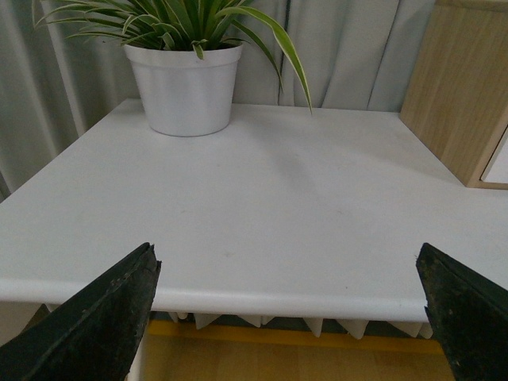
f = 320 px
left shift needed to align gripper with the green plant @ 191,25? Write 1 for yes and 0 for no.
1
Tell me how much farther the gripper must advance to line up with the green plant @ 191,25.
38.1 centimetres forward.
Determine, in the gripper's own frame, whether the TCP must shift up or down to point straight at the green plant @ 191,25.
Up.
